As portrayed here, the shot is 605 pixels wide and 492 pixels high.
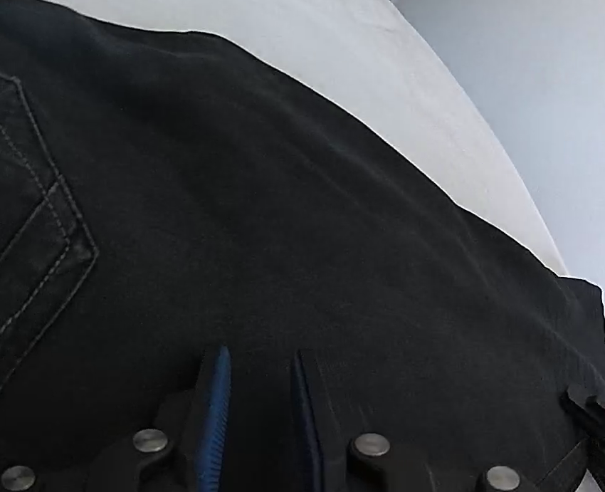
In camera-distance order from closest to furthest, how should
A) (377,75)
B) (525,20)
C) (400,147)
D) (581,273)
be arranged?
(400,147) → (377,75) → (581,273) → (525,20)

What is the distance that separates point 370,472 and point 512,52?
2.197m

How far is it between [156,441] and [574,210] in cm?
161.8

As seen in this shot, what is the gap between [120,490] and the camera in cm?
6.3

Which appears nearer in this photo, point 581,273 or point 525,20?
point 581,273

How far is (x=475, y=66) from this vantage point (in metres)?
1.963

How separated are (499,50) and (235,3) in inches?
78.35

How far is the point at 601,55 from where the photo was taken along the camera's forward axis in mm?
1356

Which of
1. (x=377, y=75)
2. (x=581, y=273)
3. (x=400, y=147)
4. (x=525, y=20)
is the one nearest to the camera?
(x=400, y=147)

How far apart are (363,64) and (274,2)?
110mm

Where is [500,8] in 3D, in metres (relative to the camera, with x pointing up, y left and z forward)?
(1.243, -1.079, 1.914)

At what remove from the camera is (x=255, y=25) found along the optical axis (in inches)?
12.18

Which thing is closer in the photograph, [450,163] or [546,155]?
[450,163]

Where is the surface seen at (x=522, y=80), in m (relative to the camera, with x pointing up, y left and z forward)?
(0.731, -1.000, 1.692)

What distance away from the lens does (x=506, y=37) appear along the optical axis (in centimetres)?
183.1

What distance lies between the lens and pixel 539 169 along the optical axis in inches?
59.52

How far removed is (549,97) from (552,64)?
17.6cm

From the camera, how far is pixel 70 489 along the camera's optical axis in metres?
0.064

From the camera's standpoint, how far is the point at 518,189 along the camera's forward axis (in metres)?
0.541

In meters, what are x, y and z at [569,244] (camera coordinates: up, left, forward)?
(0.004, -0.931, 1.329)

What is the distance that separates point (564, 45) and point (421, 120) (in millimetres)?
1679

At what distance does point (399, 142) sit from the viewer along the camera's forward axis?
0.338 meters

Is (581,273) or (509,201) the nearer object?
(509,201)
